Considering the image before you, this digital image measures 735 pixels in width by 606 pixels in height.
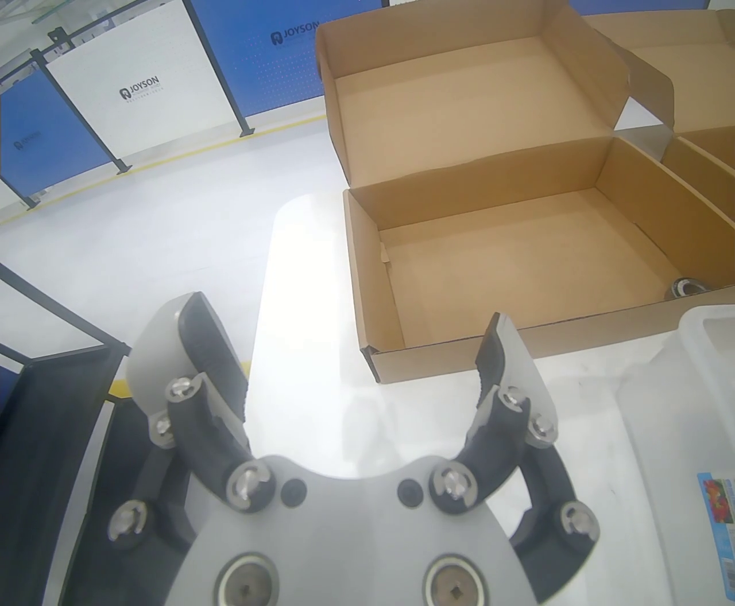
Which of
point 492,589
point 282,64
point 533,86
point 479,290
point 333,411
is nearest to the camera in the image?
point 492,589

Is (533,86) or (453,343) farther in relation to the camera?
(533,86)

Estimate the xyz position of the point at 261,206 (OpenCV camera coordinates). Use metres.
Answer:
(-0.621, -0.679, 1.843)

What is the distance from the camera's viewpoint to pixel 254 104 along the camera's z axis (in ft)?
8.21

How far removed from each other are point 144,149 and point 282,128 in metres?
1.53

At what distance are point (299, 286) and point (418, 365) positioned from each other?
185 millimetres

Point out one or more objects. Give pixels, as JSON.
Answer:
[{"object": "small bearing", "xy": [685, 287]}]

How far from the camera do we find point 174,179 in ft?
7.96

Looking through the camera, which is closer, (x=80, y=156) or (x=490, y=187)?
(x=490, y=187)

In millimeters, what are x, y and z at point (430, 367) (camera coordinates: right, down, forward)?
(63, 50, 225)

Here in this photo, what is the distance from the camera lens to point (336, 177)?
188.8 cm

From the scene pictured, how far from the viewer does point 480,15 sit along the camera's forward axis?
1.106ft

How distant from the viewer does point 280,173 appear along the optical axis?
2076mm

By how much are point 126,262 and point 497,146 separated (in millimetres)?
2249

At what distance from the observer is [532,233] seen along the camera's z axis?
1.018ft

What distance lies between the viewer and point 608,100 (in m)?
0.28

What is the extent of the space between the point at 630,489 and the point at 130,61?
3.57 m

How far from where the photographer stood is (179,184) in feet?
7.64
